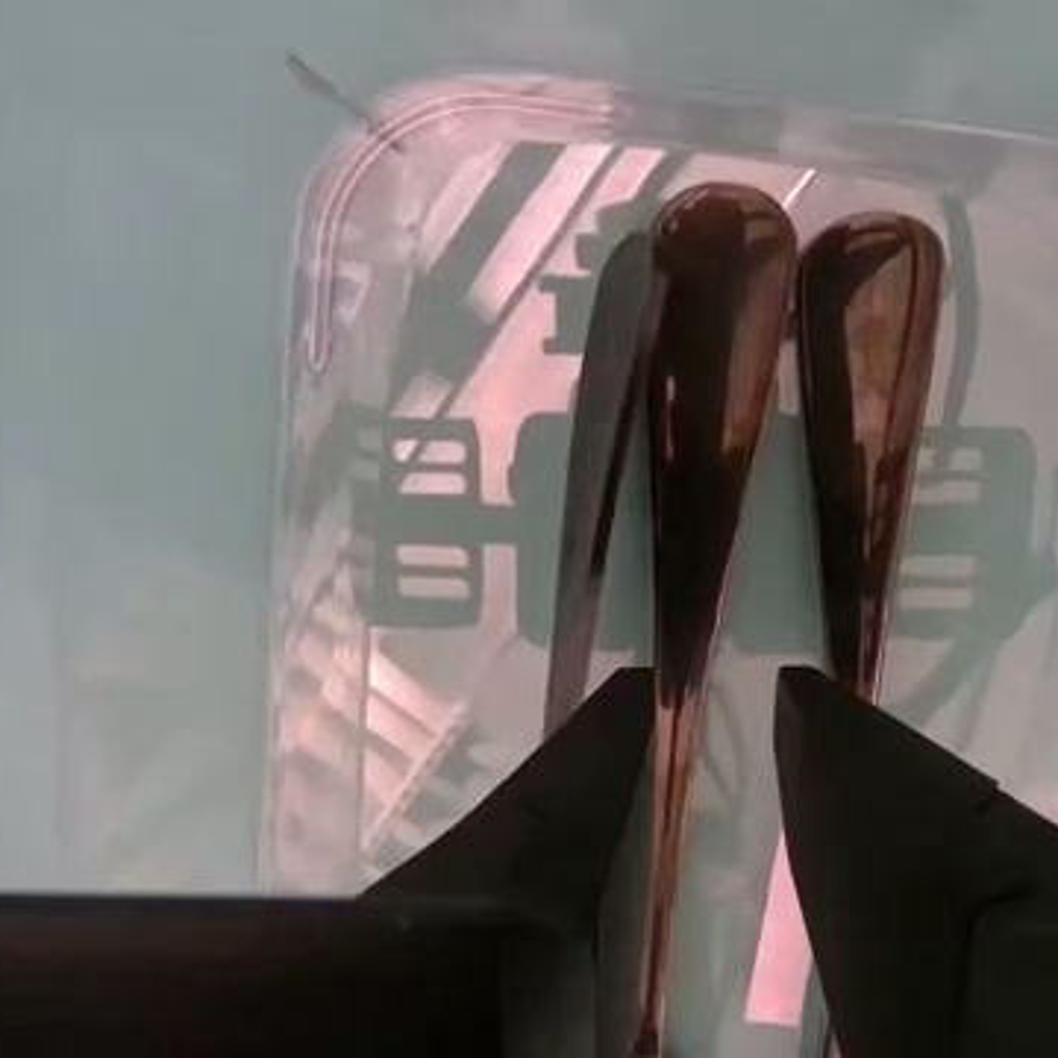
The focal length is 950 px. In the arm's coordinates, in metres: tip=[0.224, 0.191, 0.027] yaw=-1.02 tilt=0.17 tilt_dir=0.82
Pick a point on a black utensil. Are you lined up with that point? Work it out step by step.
Black utensil: at (689, 442)
Going straight down, the gripper lands at: (702, 630)
Gap right in the picture ≈ -0.002 m
Gap up in the picture ≈ 0.027 m
Picture right, in the arm's axes = (cos(yaw), sin(yaw)) = (cos(-1.02), sin(-1.02)) = (0.523, -0.852)
Picture up, in the arm's axes = (-sin(yaw), cos(yaw)) = (0.852, 0.523)
Move = gap right * picture right + gap up * picture up = -0.002 * (0.523, -0.852) + 0.027 * (0.852, 0.523) = (0.022, 0.016) m
New position = tip + move = (0.224, 0.191) + (0.022, 0.016) = (0.246, 0.207) m
Distance to move = sqrt(0.022^2 + 0.016^2) = 0.027 m
Lined up (within 0.02 m)? 0.027 >= 0.02, so no
